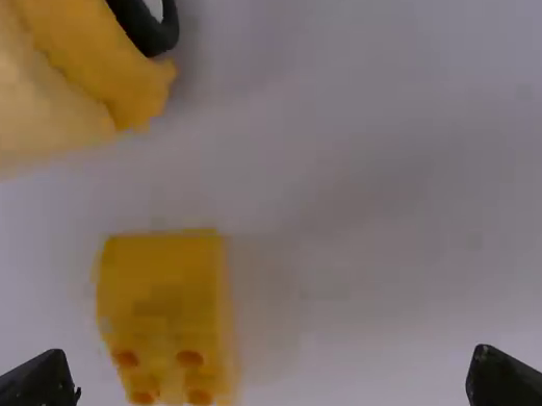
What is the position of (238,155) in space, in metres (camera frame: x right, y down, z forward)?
(-0.008, -0.011, 0.098)

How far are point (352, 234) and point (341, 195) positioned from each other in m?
0.013

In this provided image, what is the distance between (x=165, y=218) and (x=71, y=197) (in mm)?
25

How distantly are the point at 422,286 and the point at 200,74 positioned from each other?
8.3cm

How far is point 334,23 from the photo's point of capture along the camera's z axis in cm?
8.3

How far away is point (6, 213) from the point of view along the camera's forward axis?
10.8 cm

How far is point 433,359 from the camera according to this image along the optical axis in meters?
0.132

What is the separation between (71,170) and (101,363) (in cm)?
7.4

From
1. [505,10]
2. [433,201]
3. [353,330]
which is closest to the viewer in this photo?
[505,10]

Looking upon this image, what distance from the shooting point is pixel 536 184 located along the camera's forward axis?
10.0 centimetres

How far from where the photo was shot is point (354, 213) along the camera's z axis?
0.345 ft

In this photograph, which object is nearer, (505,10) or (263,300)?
(505,10)

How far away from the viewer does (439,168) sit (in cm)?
9.8

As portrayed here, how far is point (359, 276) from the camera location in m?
0.115

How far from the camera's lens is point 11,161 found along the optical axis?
69 millimetres

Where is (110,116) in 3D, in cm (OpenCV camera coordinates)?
(-2.9, -1.6, 7.4)

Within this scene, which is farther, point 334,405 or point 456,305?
point 334,405

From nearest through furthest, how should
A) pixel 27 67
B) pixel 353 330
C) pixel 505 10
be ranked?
pixel 27 67 < pixel 505 10 < pixel 353 330

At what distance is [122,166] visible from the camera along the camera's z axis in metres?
0.100

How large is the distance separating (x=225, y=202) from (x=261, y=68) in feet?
0.113

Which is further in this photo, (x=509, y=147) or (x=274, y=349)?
(x=274, y=349)

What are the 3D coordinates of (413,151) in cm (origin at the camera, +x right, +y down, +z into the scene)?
(3.3, -1.2, 9.6)
